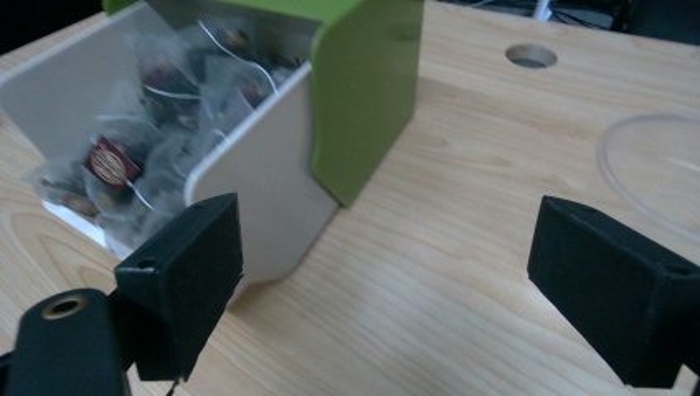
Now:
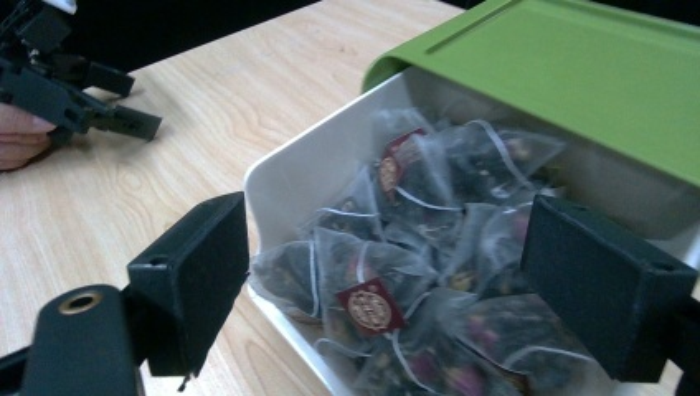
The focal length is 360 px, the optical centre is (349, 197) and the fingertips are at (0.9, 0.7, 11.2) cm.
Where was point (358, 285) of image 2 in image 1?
[92, 147]
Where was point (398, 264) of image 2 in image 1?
[136, 133]
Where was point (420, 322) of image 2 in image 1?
[152, 168]
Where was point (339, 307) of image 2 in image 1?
[92, 176]
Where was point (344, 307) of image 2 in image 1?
[93, 173]
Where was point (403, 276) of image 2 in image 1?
[140, 141]
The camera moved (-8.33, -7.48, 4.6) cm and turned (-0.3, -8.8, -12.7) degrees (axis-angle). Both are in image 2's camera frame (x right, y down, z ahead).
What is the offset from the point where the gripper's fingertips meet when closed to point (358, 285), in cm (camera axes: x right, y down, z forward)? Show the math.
Same point in image 1: (92, 147)
Lens distortion: small
With the camera's turn undone = (92, 147) rotated by (0.3, 8.8, 12.7) degrees = (183, 105)
Parallax in y = 105 − 285 = -180 px
Pixels from centre = 105 − 197 = -92 px
Depth = (focal length × move down − pixels from centre × move ahead) ÷ parallax = (360 × (-7.48) − (-92) × 4.6) ÷ (-180) = (-2692.8 − (-423.2)) ÷ (-180) = -2269.6 ÷ (-180) = 12.6 cm
Right of the camera = (x − centre x) × depth ÷ focal length = (358 − 349) × 12.6 ÷ 360 = 0.3 cm
Down from the camera = (y − centre y) × depth ÷ focal length = (285 − 197) × 12.6 ÷ 360 = 3.1 cm
From the fingertips = (right, down, depth) − fingertips = (0.3, 3.1, 12.6) − (0.9, 0.7, 11.2) = (-0.6, 2.4, 1.4) cm
Between the fingers? no
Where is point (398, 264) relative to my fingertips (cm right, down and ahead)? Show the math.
Same point in image 1: (136, 133)
Lens distortion: small
With the camera's turn undone = (136, 133) rotated by (0.3, 8.8, 12.7) degrees = (222, 99)
Parallax in x = 222 − 398 = -176 px
Pixels from centre = 222 − 349 = -127 px
Depth = (focal length × move right − pixels from centre × move ahead) ÷ parallax = (360 × (-8.33) − (-127) × 4.6) ÷ (-176) = (-2998.8 − (-584.2)) ÷ (-176) = -2414.6 ÷ (-176) = 13.7 cm
Right of the camera = (x − centre x) × depth ÷ focal length = (398 − 349) × 13.7 ÷ 360 = 1.9 cm
Down from the camera = (y − centre y) × depth ÷ focal length = (264 − 197) × 13.7 ÷ 360 = 2.5 cm
From the fingertips = (right, down, depth) − fingertips = (1.9, 2.5, 13.7) − (0.9, 0.7, 11.2) = (1.0, 1.8, 2.5) cm
Between the fingers? no
